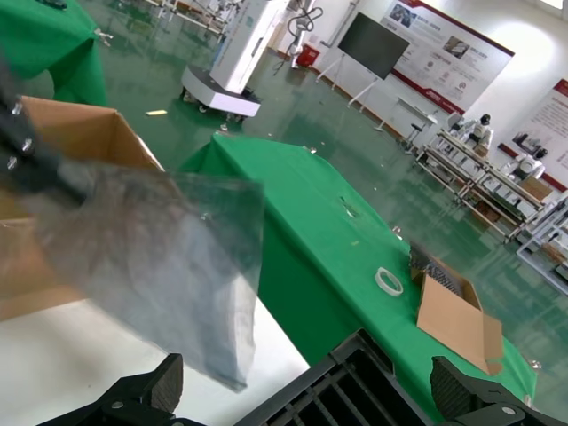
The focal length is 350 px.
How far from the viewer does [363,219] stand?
4.236ft

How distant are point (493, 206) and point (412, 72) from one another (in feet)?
9.483

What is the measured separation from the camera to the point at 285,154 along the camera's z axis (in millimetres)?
1366

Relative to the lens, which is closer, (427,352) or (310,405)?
(310,405)

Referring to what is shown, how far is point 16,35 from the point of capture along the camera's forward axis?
43.02 inches

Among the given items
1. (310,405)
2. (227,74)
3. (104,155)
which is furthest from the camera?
(227,74)

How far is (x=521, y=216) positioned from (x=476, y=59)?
2815 mm

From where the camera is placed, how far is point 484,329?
102.5 cm

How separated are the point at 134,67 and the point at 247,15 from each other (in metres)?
1.109

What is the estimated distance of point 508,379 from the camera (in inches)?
37.37

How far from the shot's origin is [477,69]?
6.022 m

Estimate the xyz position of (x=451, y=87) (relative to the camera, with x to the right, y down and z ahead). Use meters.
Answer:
(2.999, -2.319, 6.258)

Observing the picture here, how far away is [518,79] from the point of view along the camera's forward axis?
589.0 centimetres

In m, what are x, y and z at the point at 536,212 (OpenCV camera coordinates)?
(3.853, -0.041, 5.291)

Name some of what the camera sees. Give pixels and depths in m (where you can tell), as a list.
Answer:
- packaging (160, 258)
- tape roll (388, 280): 1.021 m

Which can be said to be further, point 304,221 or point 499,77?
point 499,77

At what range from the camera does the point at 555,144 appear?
572.2cm

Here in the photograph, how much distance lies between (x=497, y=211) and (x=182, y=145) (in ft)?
17.104
